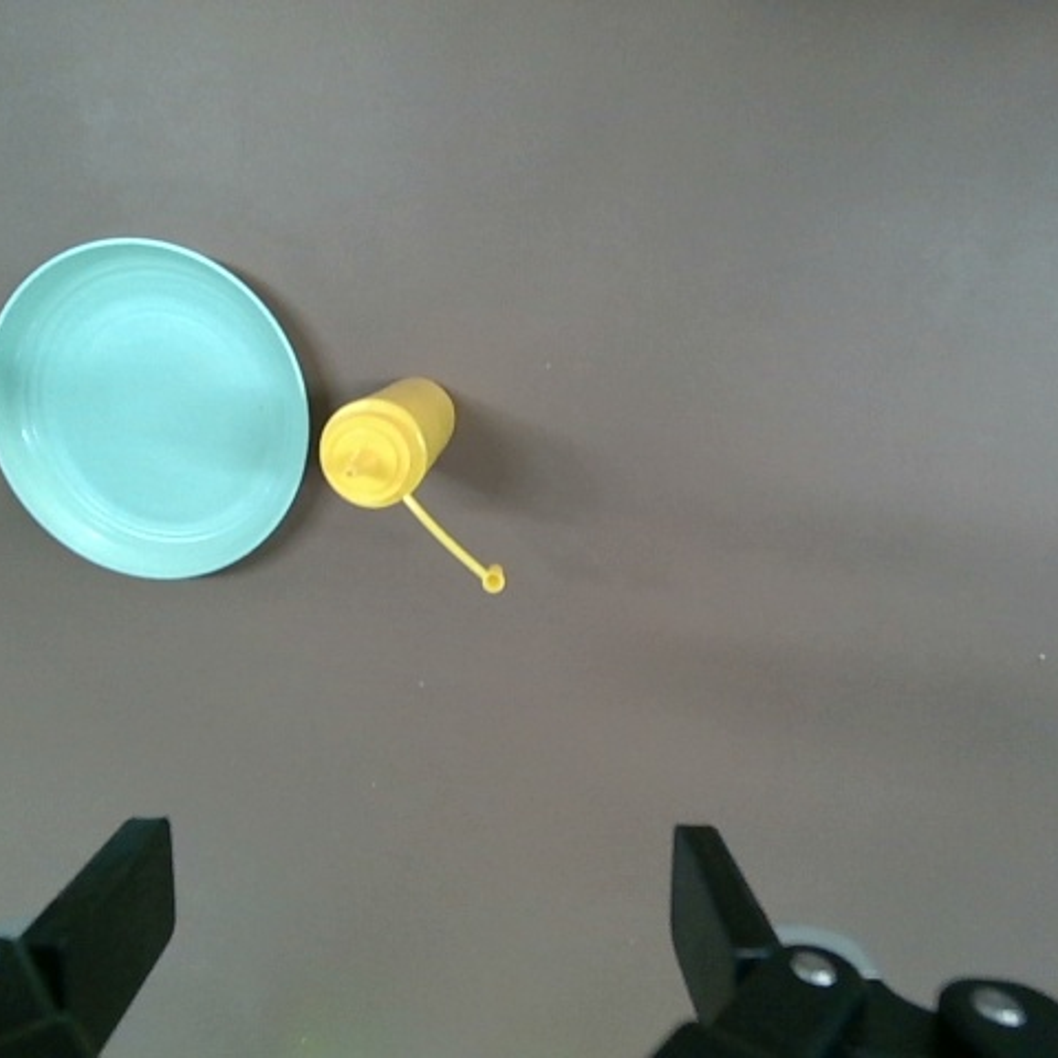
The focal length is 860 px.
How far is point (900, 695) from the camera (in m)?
0.528
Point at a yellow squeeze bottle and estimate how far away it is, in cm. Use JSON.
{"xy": [384, 439], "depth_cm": 36.3}
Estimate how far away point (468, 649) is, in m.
0.547
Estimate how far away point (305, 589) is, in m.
0.547
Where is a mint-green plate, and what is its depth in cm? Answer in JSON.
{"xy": [144, 384], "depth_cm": 51.3}
